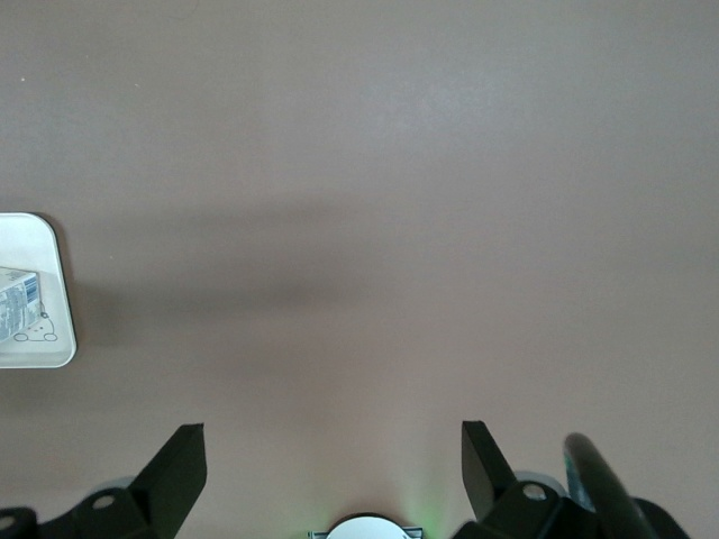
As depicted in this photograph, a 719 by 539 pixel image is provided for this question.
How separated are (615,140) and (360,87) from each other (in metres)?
0.329

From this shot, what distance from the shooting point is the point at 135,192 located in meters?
0.558

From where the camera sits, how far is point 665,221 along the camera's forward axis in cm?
57.4

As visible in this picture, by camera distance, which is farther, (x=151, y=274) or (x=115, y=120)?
(x=151, y=274)

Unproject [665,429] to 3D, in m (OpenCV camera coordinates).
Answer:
(0.468, 0.244, 0.664)

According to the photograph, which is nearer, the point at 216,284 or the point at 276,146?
the point at 276,146

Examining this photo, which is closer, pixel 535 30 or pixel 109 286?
pixel 535 30

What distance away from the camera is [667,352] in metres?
0.627

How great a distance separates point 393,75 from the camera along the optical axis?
1.715 ft

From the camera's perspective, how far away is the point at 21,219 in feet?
1.827

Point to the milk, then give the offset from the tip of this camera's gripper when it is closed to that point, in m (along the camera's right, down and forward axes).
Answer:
[19,302], offset (-0.428, -0.020, 0.387)

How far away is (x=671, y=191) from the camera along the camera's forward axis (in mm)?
564

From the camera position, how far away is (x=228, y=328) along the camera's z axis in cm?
61.1

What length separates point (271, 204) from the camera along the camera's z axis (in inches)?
22.22

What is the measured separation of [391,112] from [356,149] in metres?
0.062

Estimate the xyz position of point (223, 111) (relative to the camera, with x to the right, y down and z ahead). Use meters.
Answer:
(-0.171, -0.196, 0.532)

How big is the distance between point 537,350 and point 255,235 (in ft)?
1.408

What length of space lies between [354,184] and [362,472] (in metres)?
0.445
